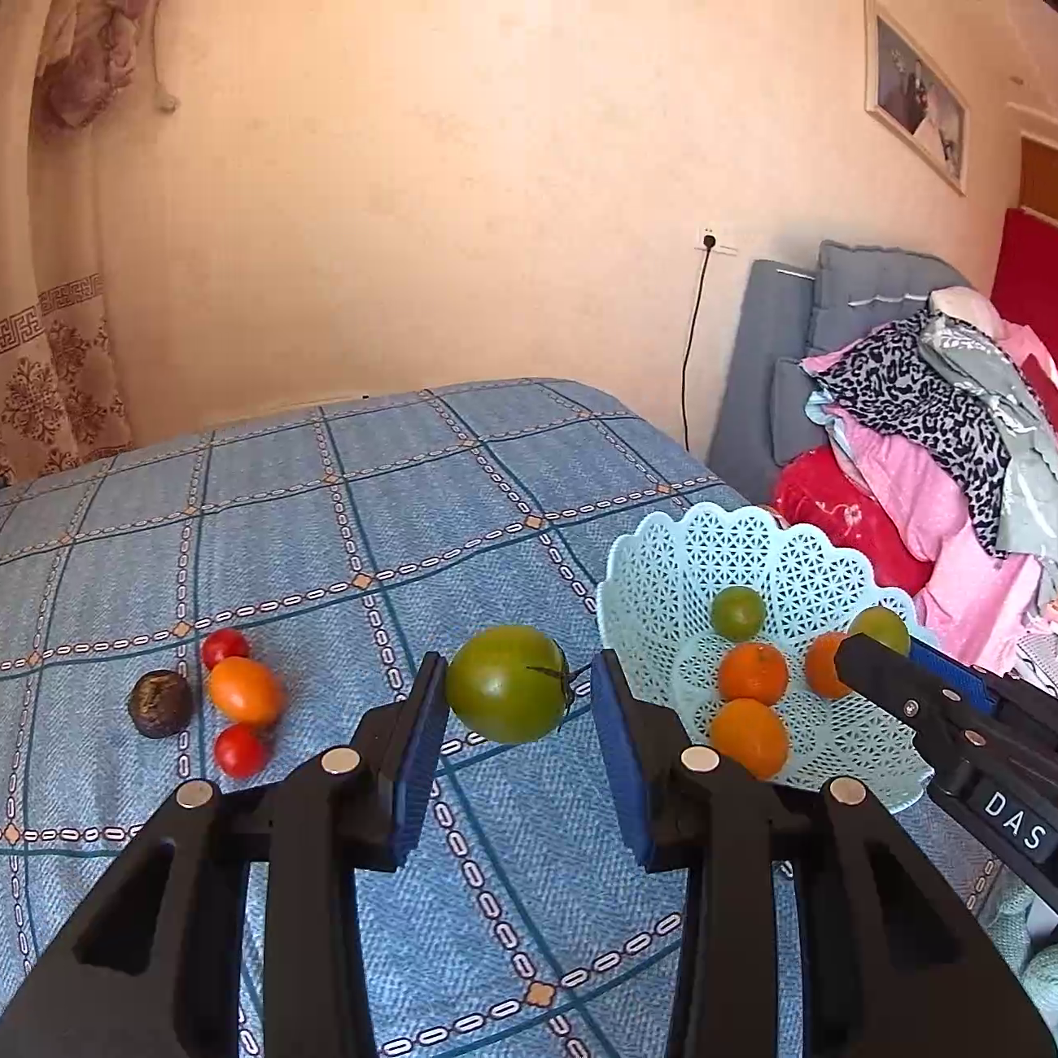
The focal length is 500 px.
Operator: So between the red cherry tomato seen at (238, 751) and the dark brown fruit seen at (160, 703), which one is the smaller item in reality?
Robot: The red cherry tomato
Operator: Direction check: does moving the basket seen at (667, 570) to the blue checked cloth seen at (364, 534) mean going left or right in the image?
Robot: Left
Operator: would the dark brown fruit seen at (160, 703) travel farther from the camera or closer to it on its way to the green tomato seen at (509, 681)?
Robot: Closer
Operator: Is the green tomato seen at (509, 681) too wide to grasp if the fingers open to 60 millimeters?
Robot: No
Operator: how far and which way, in camera directions (left/right, up/down, forward/back), is the basket seen at (667, 570) from the green tomato seen at (509, 681)? Roughly is fine.
Robot: 91 millimeters to the right / 12 millimeters up / 185 millimeters forward
